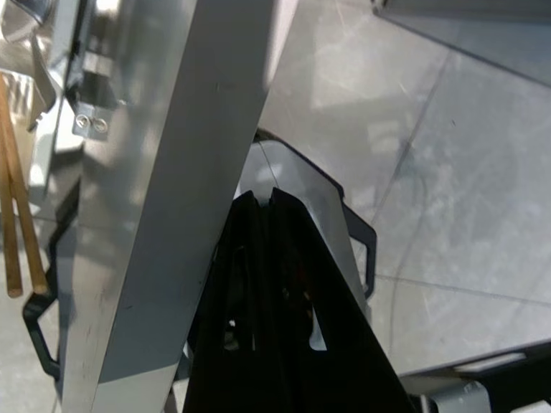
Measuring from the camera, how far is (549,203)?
1.227 metres

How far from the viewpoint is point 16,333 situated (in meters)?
0.874

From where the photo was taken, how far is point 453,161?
1097 mm

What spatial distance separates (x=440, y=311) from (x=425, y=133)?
517mm

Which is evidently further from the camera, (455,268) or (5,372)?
(455,268)

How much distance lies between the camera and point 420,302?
125.2 centimetres

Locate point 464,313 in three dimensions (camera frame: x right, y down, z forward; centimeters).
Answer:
(51.4, 29.5, 131.3)

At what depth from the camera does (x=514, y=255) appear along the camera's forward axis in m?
1.272

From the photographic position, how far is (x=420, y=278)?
47.98 inches

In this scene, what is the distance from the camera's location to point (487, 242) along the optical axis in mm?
1227

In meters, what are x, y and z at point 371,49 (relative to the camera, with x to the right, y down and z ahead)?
(0.186, -0.308, 0.951)

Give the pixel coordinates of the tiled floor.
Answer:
(490,183)

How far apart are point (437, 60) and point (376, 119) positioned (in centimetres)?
16.4

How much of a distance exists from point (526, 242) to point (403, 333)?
0.392m

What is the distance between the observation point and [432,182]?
1104mm

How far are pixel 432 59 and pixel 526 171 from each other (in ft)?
1.285

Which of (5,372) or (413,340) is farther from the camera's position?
(413,340)
